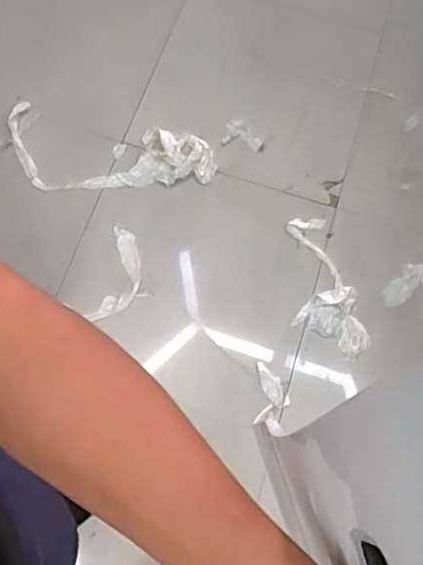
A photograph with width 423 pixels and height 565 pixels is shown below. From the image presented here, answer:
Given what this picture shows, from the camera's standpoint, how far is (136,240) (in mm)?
1480

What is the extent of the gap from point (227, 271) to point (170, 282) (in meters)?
0.151

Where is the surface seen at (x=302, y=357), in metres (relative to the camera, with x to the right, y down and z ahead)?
(0.221, 0.179, 1.397)

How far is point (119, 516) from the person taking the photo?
30.2 centimetres

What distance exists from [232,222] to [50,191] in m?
0.489

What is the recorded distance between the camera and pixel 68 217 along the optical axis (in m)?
1.505

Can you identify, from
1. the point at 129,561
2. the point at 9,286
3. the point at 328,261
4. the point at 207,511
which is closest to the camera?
the point at 207,511

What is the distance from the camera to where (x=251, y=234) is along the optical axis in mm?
1460

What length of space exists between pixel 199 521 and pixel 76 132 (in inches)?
57.20

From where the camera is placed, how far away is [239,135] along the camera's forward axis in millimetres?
1547

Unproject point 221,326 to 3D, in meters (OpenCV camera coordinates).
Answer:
(0.026, 0.109, 1.458)

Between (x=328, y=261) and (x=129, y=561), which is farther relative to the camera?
(x=328, y=261)

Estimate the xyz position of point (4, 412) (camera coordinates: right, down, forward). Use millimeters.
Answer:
(-106, 66, 304)

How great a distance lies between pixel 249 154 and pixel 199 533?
53.53 inches

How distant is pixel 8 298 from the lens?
1.020 ft

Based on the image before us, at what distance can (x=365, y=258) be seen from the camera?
1.444 m

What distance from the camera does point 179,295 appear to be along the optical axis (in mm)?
1469

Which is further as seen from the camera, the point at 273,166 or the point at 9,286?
the point at 273,166

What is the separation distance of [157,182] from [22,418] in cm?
124.3

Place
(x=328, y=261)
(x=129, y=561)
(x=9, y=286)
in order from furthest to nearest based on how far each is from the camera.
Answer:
1. (x=328, y=261)
2. (x=129, y=561)
3. (x=9, y=286)

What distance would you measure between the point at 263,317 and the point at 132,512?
1151 mm

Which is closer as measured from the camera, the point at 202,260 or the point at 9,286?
the point at 9,286

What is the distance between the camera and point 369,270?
145.0cm
